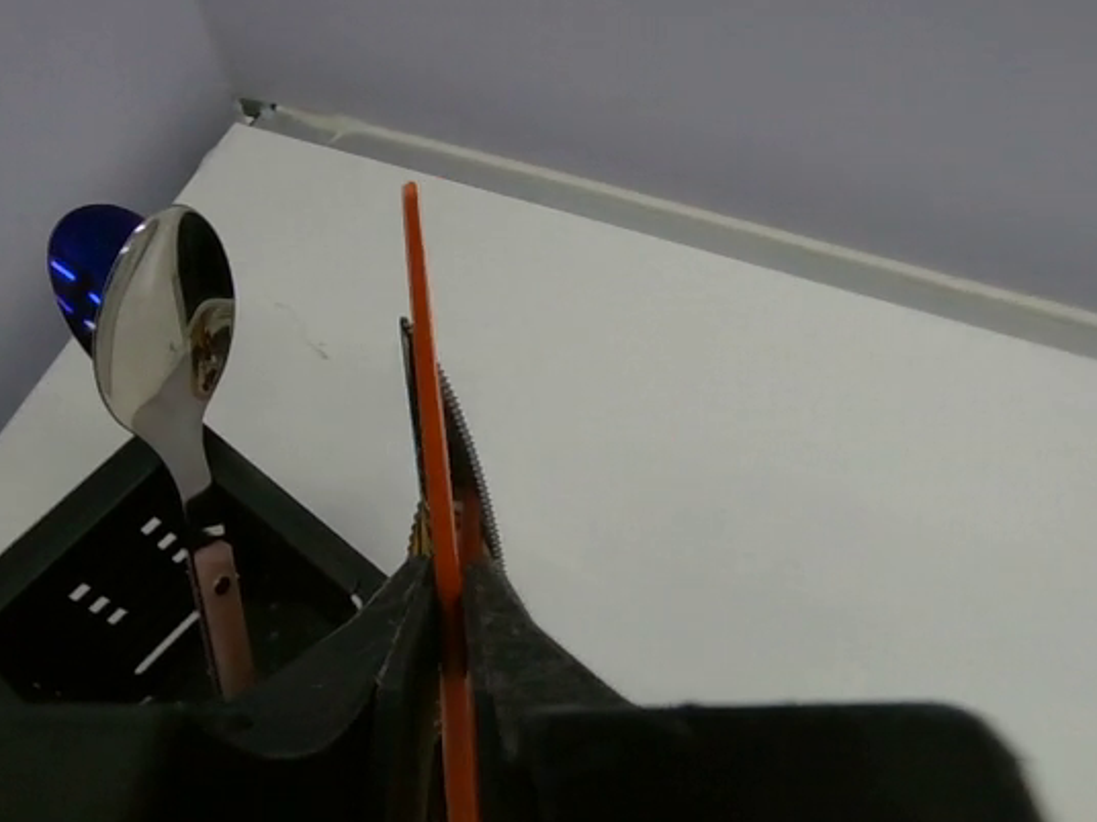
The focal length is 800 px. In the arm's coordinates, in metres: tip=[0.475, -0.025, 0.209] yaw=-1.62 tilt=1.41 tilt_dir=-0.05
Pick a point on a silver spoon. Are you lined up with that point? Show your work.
Silver spoon: at (164, 342)
Going straight down, the gripper lands at: (477, 765)
Error right in the image ≈ -0.075 m
Error up in the image ≈ 0.074 m
Image right, in the arm's axes = (cos(yaw), sin(yaw)) = (cos(-1.62), sin(-1.62)) = (-0.049, -0.999)
Image up, in the arm's axes = (-sin(yaw), cos(yaw)) = (0.999, -0.049)
Move = error right × image right + error up × image up = -0.075 × (-0.049, -0.999) + 0.074 × (0.999, -0.049) = (0.078, 0.071) m
New position = tip + move = (0.475, -0.025) + (0.078, 0.071) = (0.553, 0.046) m
Length of the move = √(0.078² + 0.071²) = 0.105 m
Lined up (within 0.02 m)? 0.105 ≥ 0.02, so no
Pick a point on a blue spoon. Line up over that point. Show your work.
Blue spoon: at (82, 260)
Going straight down, the gripper lands at: (477, 765)
Error right in the image ≈ -0.098 m
Error up in the image ≈ 0.095 m
Image right, in the arm's axes = (cos(yaw), sin(yaw)) = (cos(-1.62), sin(-1.62)) = (-0.049, -0.999)
Image up, in the arm's axes = (-sin(yaw), cos(yaw)) = (0.999, -0.049)
Move = error right × image right + error up × image up = -0.098 × (-0.049, -0.999) + 0.095 × (0.999, -0.049) = (0.100, 0.093) m
New position = tip + move = (0.475, -0.025) + (0.100, 0.093) = (0.575, 0.068) m
Length of the move = √(0.100² + 0.093²) = 0.137 m
Lined up to begin with (within 0.02 m)? 0.137 ≥ 0.02, so no
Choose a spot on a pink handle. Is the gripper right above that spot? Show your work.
Pink handle: at (220, 620)
Going straight down, the gripper lands at: (477, 765)
Error right in the image ≈ -0.075 m
Error up in the image ≈ 0.025 m
Image right, in the arm's axes = (cos(yaw), sin(yaw)) = (cos(-1.62), sin(-1.62)) = (-0.049, -0.999)
Image up, in the arm's axes = (-sin(yaw), cos(yaw)) = (0.999, -0.049)
Move = error right × image right + error up × image up = -0.075 × (-0.049, -0.999) + 0.025 × (0.999, -0.049) = (0.029, 0.074) m
New position = tip + move = (0.475, -0.025) + (0.029, 0.074) = (0.504, 0.049) m
Length of the move = √(0.029² + 0.074²) = 0.079 m
Lined up (within 0.02 m)? 0.079 ≥ 0.02, so no
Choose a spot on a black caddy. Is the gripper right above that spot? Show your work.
Black caddy: at (48, 620)
Going straight down, the gripper lands at: (477, 765)
Error right in the image ≈ -0.123 m
Error up in the image ≈ 0.022 m
Image right, in the arm's axes = (cos(yaw), sin(yaw)) = (cos(-1.62), sin(-1.62)) = (-0.049, -0.999)
Image up, in the arm's axes = (-sin(yaw), cos(yaw)) = (0.999, -0.049)
Move = error right × image right + error up × image up = -0.123 × (-0.049, -0.999) + 0.022 × (0.999, -0.049) = (0.028, 0.122) m
New position = tip + move = (0.475, -0.025) + (0.028, 0.122) = (0.503, 0.097) m
Length of the move = √(0.028² + 0.122²) = 0.125 m
Lined up (within 0.02 m)? 0.125 ≥ 0.02, so no
